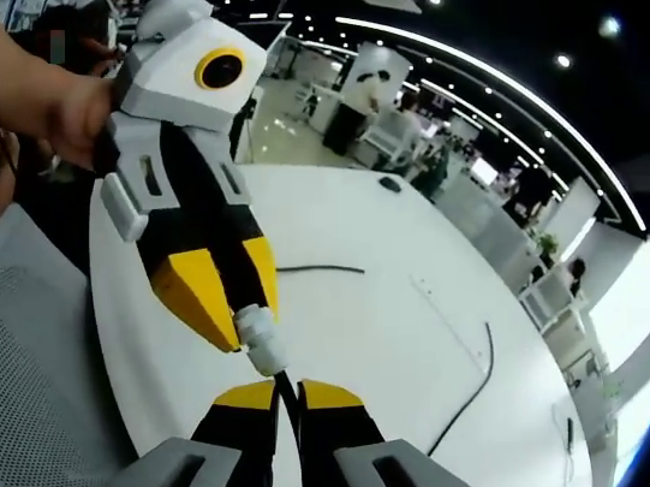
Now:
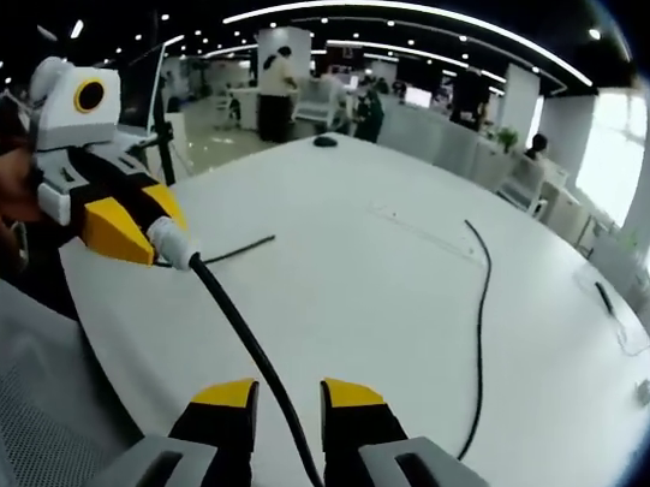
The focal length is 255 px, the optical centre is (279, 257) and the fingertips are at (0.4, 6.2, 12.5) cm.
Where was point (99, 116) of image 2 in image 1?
[219, 99]
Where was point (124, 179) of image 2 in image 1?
[223, 212]
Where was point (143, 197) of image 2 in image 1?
[243, 259]
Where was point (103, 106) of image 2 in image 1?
[231, 90]
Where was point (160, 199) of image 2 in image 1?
[260, 265]
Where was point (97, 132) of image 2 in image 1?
[208, 117]
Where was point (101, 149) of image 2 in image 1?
[203, 140]
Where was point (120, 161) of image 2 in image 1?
[223, 172]
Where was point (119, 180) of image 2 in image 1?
[218, 214]
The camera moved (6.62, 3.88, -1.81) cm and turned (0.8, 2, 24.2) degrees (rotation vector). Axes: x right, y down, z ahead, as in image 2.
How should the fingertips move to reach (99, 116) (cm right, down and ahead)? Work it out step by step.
Same point in image 1: (219, 99)
Lens distortion: too large to triangulate
Depth ~ 13.2 cm
Right of the camera ~ -13.5 cm
Down from the camera ~ -10.6 cm
Offset = (right, down, depth) - fingertips = (-13.5, -10.6, 13.2) - (0.4, 6.2, 12.5) = (-13.9, -16.8, 0.7) cm
Would the fingertips close on that exact spot? no
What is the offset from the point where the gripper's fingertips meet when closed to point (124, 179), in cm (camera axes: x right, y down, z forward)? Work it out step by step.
Same point in image 1: (223, 212)
Lens distortion: too large to triangulate
Depth ~ 13.7 cm
Right of the camera ~ -10.0 cm
Down from the camera ~ -5.0 cm
Offset = (right, down, depth) - fingertips = (-10.0, -5.0, 13.7) - (0.4, 6.2, 12.5) = (-10.4, -11.2, 1.2) cm
Would the fingertips close on that exact spot? no
